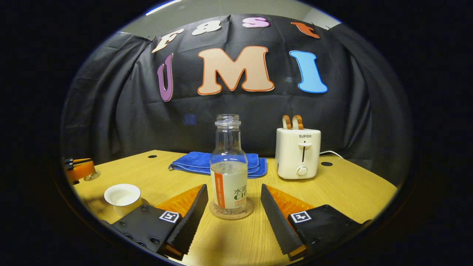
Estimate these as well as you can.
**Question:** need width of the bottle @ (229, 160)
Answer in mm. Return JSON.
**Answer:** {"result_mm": 56}

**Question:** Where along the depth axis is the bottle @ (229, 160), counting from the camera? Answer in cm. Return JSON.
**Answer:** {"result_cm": 16.3}

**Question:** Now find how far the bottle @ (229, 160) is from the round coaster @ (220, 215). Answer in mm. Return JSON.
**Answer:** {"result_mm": 130}

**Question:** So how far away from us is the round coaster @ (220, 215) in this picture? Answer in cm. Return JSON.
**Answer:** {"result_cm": 17.0}

